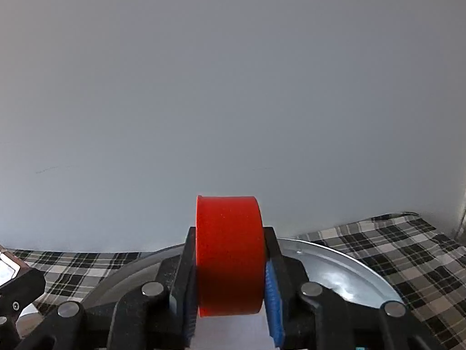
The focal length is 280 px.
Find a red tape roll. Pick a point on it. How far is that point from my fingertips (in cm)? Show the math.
Where the fingertips would meet: at (230, 240), depth ~ 12.9 cm
Red tape roll: at (229, 228), depth ~ 9.9 cm
Forward = object depth - fingertip depth = 9.9 - 12.9 = -3.0 cm
Right of the fingertips ~ -0.1 cm
Down from the fingertips ~ -1.3 cm
Straight-line distance = sqrt(forward**2 + right**2 + down**2) = sqrt((-3.0)**2 + (-0.1)**2 + (-1.3)**2) = 3.3 cm
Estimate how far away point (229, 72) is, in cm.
35.5
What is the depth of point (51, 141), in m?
0.360
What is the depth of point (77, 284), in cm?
31.0
